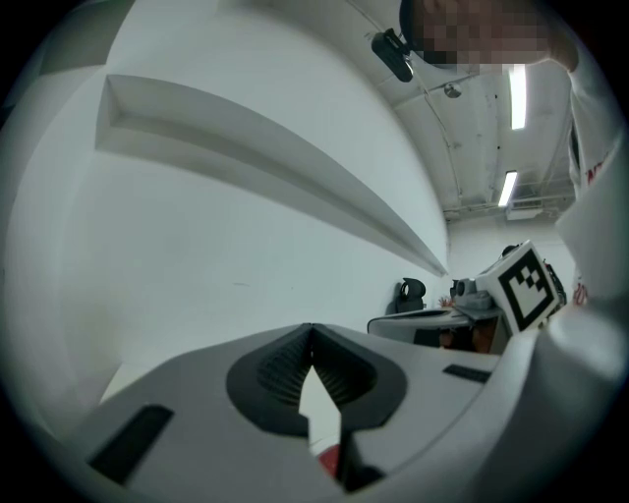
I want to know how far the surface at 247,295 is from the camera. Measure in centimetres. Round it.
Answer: 41 centimetres from the camera.
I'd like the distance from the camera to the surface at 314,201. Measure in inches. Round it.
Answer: Around 24 inches.
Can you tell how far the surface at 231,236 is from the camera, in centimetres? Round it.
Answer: I'd estimate 39 centimetres.
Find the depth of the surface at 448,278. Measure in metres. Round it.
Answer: About 3.36 metres.
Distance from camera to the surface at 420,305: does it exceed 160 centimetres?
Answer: No
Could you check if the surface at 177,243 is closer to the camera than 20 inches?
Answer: Yes
